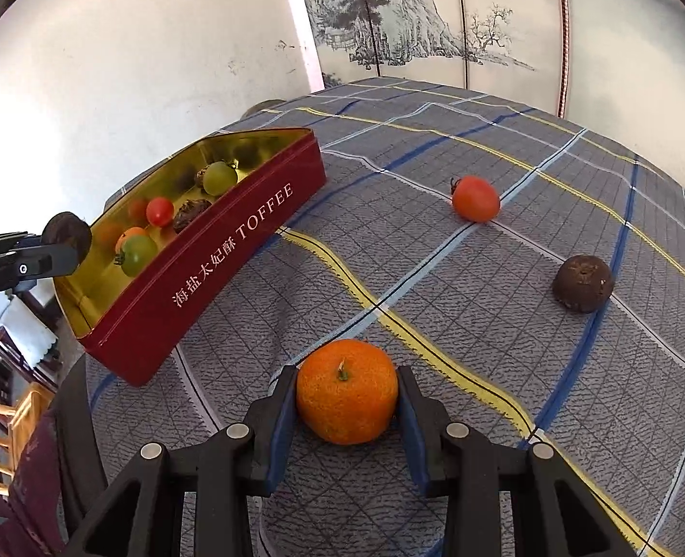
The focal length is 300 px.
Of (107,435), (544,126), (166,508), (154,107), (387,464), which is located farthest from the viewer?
(154,107)

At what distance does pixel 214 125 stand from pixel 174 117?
247mm

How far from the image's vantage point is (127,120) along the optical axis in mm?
1095

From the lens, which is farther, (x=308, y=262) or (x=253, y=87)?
(x=253, y=87)

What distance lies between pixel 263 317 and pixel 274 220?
0.271 feet

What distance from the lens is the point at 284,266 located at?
18.8 cm

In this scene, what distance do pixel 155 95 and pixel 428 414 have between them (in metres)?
1.781

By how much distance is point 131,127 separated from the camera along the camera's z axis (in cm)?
113.7

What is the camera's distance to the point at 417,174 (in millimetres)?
245

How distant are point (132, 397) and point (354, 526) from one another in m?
0.147

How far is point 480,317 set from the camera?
5.49 inches

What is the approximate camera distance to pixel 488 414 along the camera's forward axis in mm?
105

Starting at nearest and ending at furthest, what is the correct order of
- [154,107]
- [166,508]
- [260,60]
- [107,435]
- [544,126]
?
1. [166,508]
2. [107,435]
3. [544,126]
4. [154,107]
5. [260,60]

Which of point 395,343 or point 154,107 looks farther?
point 154,107

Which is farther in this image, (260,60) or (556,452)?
(260,60)

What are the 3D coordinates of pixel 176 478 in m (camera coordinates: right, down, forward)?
(-0.046, 0.054, 0.059)

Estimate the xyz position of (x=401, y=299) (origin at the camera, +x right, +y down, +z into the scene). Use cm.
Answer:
(3.1, 1.1, 15.5)

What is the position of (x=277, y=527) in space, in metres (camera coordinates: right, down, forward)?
(-0.026, 0.096, 0.083)

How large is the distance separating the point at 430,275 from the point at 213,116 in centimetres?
173.0

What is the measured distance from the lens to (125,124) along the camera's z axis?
1103 mm

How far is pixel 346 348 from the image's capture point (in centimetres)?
10.8

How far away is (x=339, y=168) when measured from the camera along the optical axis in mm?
273

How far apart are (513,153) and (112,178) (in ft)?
5.842
